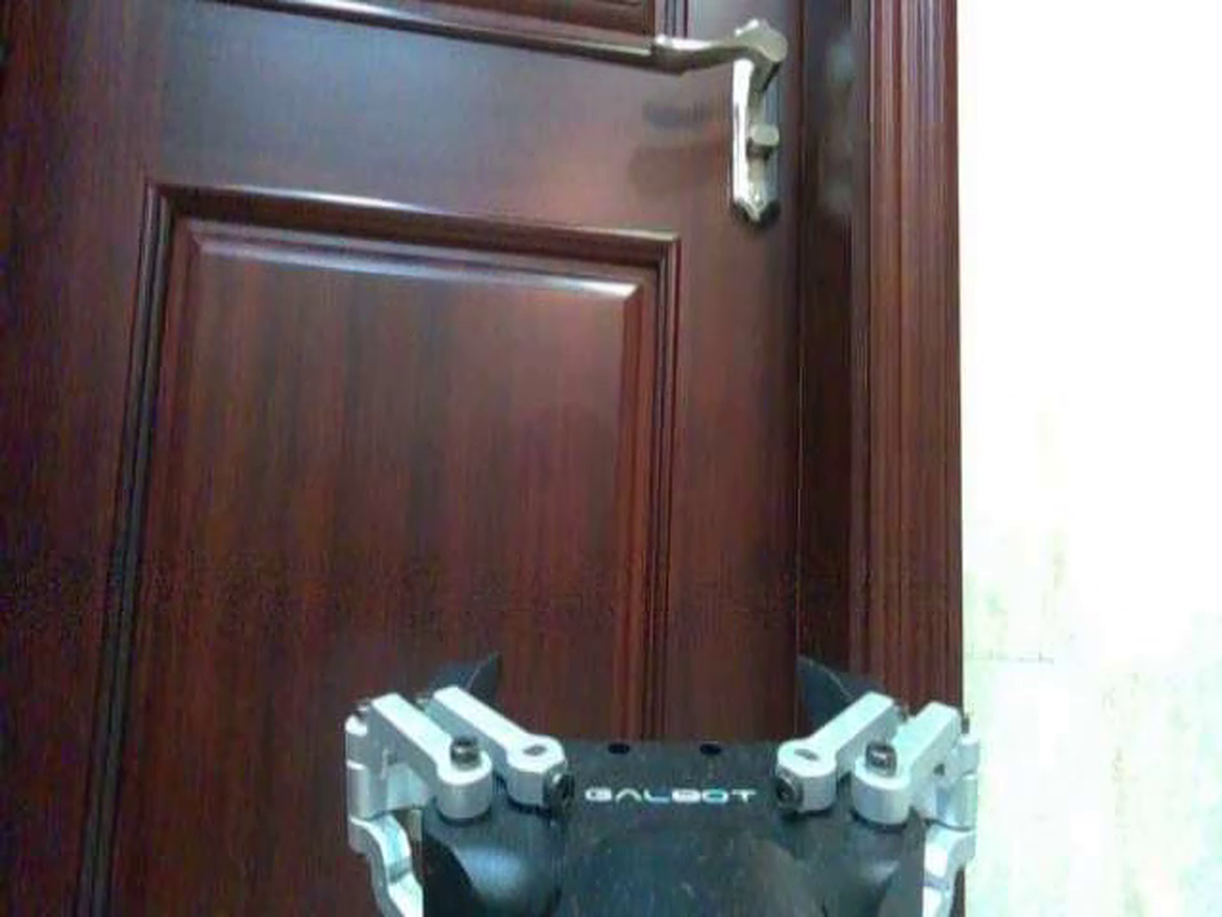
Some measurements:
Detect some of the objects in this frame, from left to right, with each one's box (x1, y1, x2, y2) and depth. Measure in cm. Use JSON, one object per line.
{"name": "brown wooden door", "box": [4, 0, 802, 913], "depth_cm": 52.4}
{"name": "silver metal door handle", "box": [649, 19, 787, 224], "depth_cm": 53.9}

